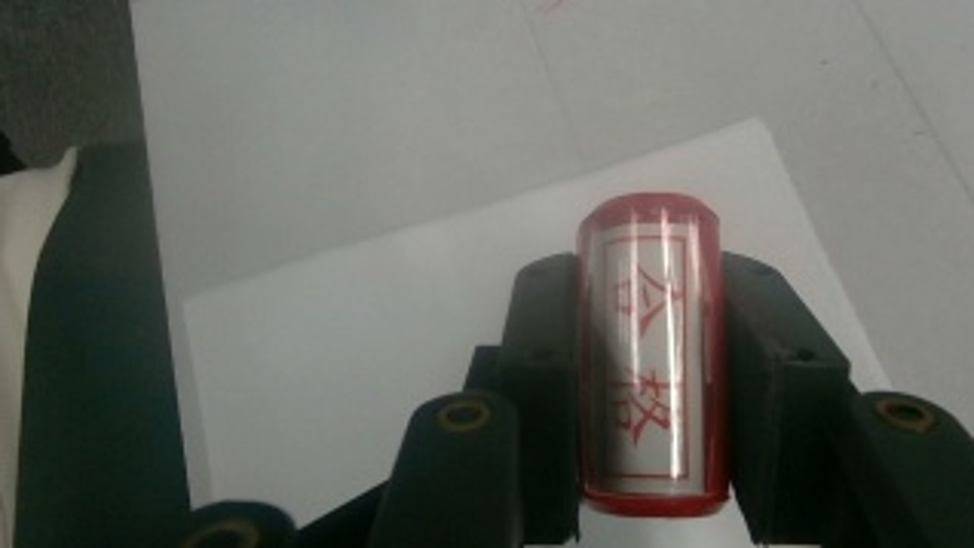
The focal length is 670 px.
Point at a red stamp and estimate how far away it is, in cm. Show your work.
Location: (647, 350)
Edge pixels: (650, 194), (656, 515)
Size in pixels = sqrt((656 - 650)**2 + (515 - 194)**2) = 321 px
Physical size ~ 4.3 cm
Depth = focal length * physical size / size in pixels = 670 * 4.3 / 321 = 9.0 cm
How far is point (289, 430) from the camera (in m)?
0.15
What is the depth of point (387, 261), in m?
0.16
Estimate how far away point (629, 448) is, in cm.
8.5
